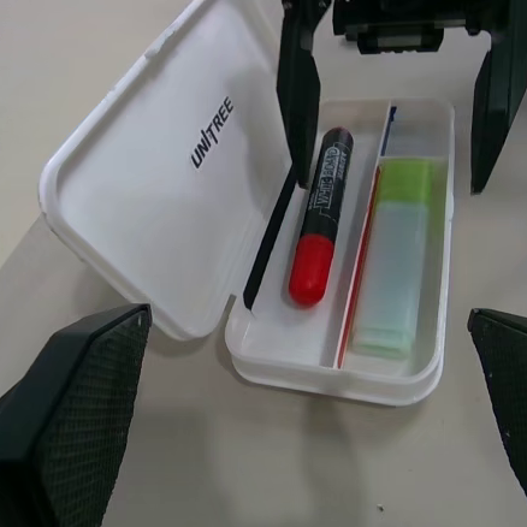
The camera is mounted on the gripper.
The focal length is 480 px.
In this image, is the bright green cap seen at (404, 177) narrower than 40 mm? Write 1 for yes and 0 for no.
1
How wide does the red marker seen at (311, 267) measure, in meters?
0.016
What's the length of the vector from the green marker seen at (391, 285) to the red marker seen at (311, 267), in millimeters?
37
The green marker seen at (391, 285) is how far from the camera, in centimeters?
21.1
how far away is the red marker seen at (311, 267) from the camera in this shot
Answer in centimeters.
21.2
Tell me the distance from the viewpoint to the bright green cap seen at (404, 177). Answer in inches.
9.7
